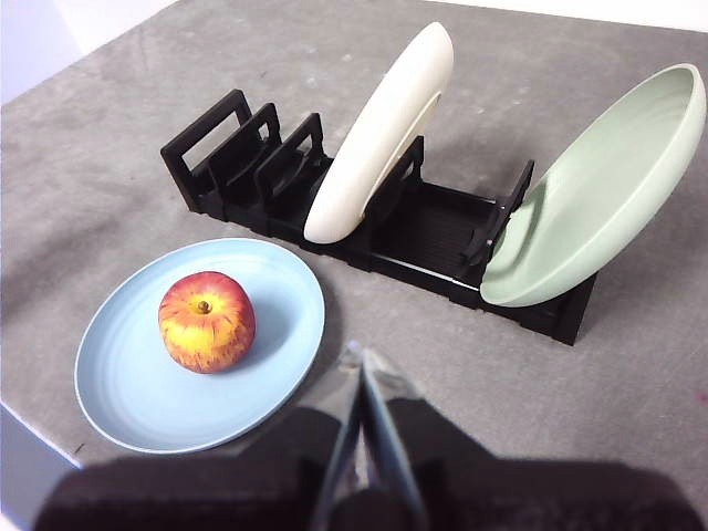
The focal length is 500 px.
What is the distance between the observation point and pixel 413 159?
1.502 feet

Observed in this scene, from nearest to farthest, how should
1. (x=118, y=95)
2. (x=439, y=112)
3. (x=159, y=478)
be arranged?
(x=159, y=478), (x=439, y=112), (x=118, y=95)

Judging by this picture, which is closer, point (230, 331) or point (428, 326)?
point (230, 331)

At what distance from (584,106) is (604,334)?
0.308 meters

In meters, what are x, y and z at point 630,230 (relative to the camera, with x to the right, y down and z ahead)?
(0.142, -0.018, 0.267)

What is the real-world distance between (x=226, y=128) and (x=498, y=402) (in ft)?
1.484

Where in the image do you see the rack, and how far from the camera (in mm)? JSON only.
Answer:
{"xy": [431, 238], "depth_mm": 462}

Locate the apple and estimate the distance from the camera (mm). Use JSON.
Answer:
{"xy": [207, 322], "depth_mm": 353}

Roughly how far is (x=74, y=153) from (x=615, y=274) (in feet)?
2.058

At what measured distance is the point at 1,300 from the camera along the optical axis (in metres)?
0.479

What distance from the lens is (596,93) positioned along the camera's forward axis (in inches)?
23.03

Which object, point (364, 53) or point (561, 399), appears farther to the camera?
point (364, 53)

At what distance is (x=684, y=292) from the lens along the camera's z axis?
1.306ft

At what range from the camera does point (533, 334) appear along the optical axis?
0.390m

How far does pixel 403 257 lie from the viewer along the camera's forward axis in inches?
17.75

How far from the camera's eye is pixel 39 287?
1.595ft

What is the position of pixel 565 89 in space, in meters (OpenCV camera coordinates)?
(0.242, -0.209, 0.599)

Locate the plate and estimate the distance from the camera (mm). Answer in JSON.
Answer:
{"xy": [133, 387], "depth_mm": 391}

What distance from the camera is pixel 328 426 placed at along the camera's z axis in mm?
89

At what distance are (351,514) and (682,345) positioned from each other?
0.294 metres
